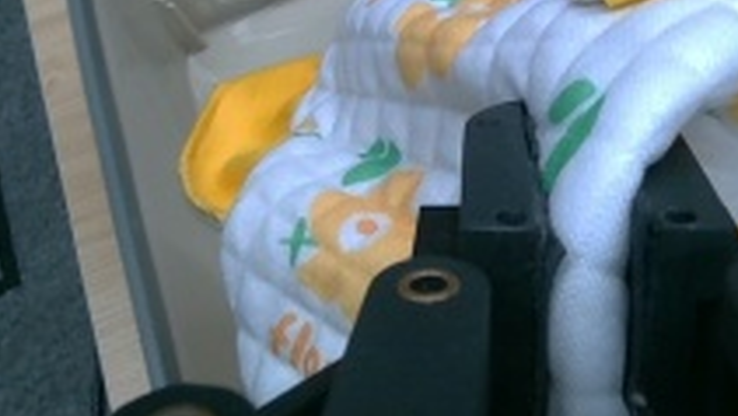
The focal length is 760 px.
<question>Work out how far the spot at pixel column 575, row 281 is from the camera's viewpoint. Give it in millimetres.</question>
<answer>84</answer>
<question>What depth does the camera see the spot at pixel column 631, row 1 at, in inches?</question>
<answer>3.7</answer>
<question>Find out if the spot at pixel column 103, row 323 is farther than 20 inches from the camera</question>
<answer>nope</answer>
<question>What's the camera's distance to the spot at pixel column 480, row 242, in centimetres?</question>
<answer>7.8</answer>
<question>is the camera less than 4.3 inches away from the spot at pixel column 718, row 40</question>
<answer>yep</answer>
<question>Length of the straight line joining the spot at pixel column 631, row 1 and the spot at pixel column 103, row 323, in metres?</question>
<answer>0.289</answer>
